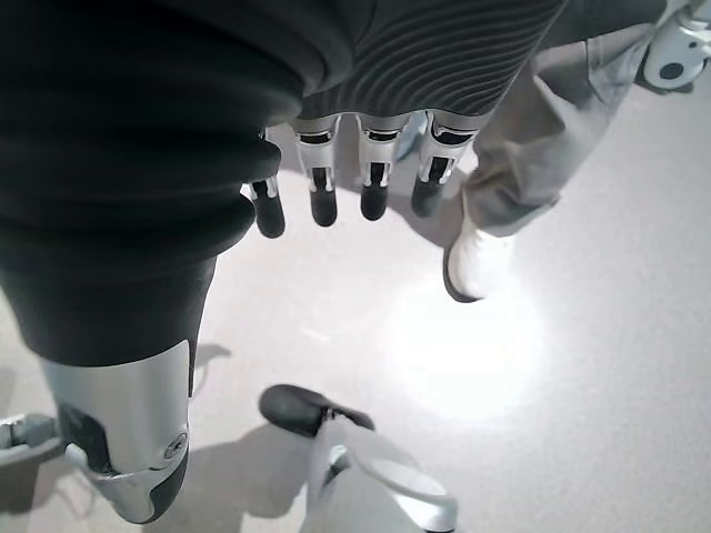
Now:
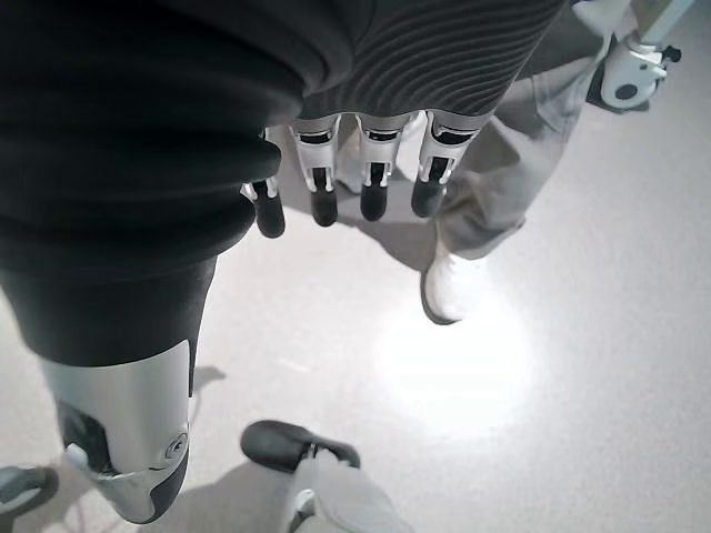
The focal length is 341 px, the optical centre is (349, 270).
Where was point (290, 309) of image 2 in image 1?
[311, 279]
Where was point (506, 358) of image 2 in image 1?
[526, 339]
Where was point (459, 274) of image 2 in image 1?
[485, 251]
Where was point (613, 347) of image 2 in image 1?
[637, 334]
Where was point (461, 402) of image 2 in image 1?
[478, 380]
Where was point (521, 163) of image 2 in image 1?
[565, 134]
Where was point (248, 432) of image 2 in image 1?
[266, 395]
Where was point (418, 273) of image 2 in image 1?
[442, 249]
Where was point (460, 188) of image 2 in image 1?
[494, 160]
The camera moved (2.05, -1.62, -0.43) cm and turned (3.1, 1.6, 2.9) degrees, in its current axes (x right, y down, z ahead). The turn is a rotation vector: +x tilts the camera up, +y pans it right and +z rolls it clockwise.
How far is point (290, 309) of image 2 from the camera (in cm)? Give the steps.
Match in image 1: (311, 279)
Lens distortion: small
With the camera's turn undone = (311, 279) rotated by (-3.1, -1.6, -2.9) degrees = (302, 300)
Disparity in x = 302 - 290 = 12 px
Pixels from centre = 302 - 349 = -47 px
Depth = (focal length · move right - pixels from centre · move ahead) / disparity = (341 · 2.05 - (-47) · (-0.43)) / 12 = (699.05 - 20.21) / 12 = 678.84 / 12 = 56.6 cm
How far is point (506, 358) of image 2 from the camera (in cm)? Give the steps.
Match in image 1: (526, 339)
Lens distortion: small
With the camera's turn undone = (526, 339) rotated by (-3.1, -1.6, -2.9) degrees = (520, 348)
Disparity in x = 520 - 506 = 14 px
Pixels from centre = 520 - 349 = 171 px
Depth = (focal length · move right - pixels from centre · move ahead) / disparity = (341 · 2.05 - 171 · (-0.43)) / 14 = (699.05 - (-73.53)) / 14 = 772.58 / 14 = 55.2 cm
